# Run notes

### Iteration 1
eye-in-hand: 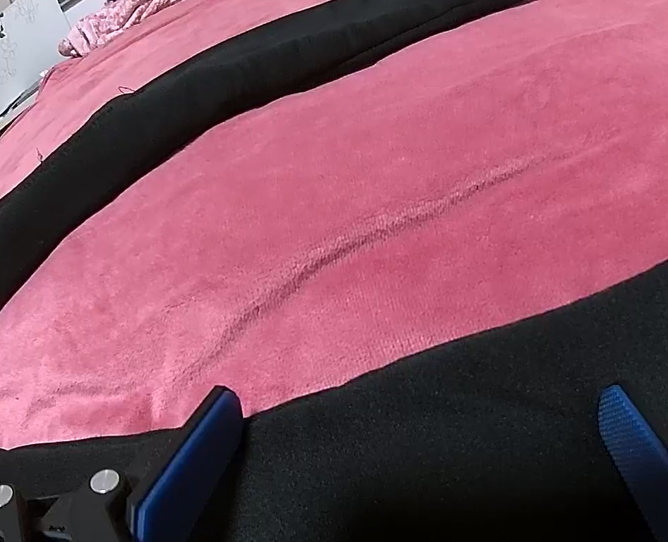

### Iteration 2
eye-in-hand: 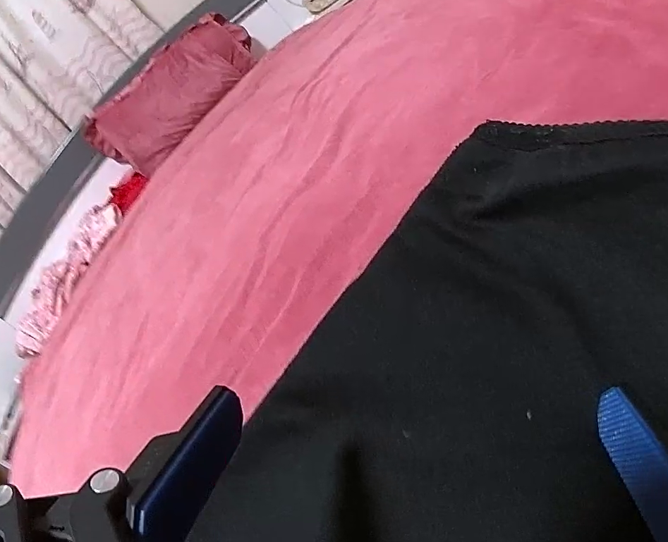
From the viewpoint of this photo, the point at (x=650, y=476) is 2.8 inches away.
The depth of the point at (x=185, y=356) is 12.8 inches.
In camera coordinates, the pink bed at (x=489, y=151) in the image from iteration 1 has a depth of 6.2 inches.
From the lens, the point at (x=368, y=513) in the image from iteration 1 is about 3.5 inches away.
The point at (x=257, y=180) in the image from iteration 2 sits 18.6 inches from the camera.
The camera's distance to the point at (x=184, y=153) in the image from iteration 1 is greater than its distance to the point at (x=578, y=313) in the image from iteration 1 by 4.5 inches.
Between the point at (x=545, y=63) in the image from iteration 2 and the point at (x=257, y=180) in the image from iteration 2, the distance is 12.6 inches.
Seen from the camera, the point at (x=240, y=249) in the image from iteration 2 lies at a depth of 14.5 inches.
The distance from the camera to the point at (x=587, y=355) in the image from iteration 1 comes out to 3.7 inches.
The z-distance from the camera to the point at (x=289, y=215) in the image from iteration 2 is 13.5 inches.
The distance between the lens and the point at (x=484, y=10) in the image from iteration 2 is 14.8 inches.
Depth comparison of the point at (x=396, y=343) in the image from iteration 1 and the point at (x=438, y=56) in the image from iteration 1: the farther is the point at (x=438, y=56) in the image from iteration 1.
